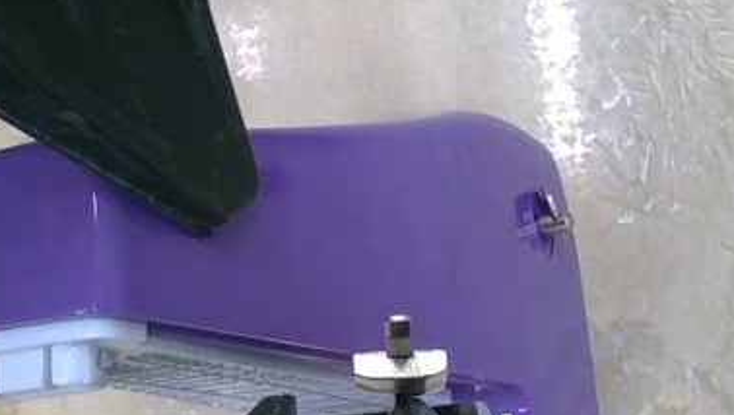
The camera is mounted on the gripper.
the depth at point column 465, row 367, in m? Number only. 0.175
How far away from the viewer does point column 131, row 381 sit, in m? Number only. 0.132
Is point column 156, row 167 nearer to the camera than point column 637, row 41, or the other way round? point column 156, row 167
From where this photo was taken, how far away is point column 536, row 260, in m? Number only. 0.216
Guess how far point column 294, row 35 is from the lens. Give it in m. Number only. 0.328
